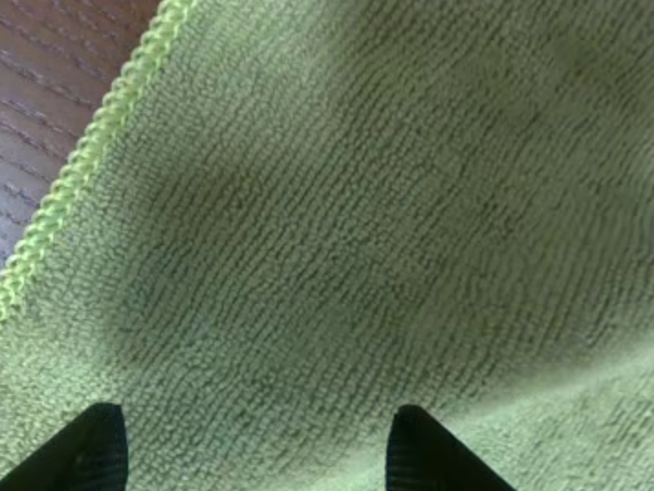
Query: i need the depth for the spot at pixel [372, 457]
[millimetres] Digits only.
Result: 130
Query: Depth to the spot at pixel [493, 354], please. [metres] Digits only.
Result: 0.132
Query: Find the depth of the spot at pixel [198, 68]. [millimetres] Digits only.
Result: 103
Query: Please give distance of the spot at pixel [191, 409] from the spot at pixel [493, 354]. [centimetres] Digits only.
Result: 6.4
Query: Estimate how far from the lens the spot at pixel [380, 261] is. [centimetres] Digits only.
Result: 12.0
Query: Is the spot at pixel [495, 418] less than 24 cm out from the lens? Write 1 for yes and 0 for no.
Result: 1
